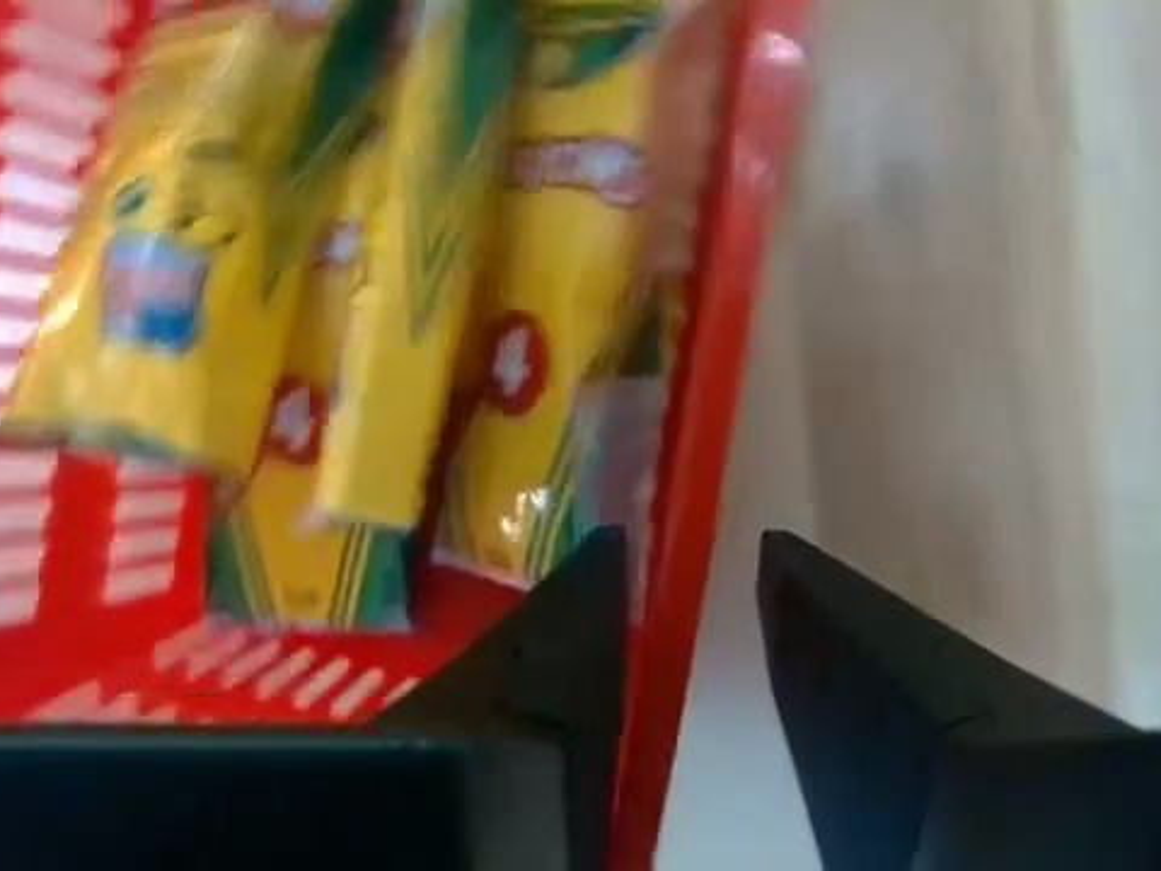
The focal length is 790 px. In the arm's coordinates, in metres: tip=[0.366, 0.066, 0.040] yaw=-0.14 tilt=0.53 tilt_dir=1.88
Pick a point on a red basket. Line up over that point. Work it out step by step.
Red basket: pixel (25, 596)
Spot straight below the gripper: (720, 571)
Offset right in the picture ≈ -0.113 m
Offset up in the picture ≈ -0.004 m
Picture right, in the arm's axes = (cos(yaw), sin(yaw)) = (cos(-0.14), sin(-0.14)) = (0.990, -0.140)
Picture up, in the arm's axes = (-sin(yaw), cos(yaw)) = (0.140, 0.990)
Move = offset right × picture right + offset up × picture up = -0.113 × (0.990, -0.140) + (-0.004) × (0.140, 0.990) = (-0.112, 0.012) m
Goal = tip + move = (0.366, 0.066) + (-0.112, 0.012) = (0.254, 0.078) m
Length of the move = √((-0.112)² + 0.012²) = 0.113 m
Lined up before moving (within 0.02 m)? 0.113 ≥ 0.02, so no
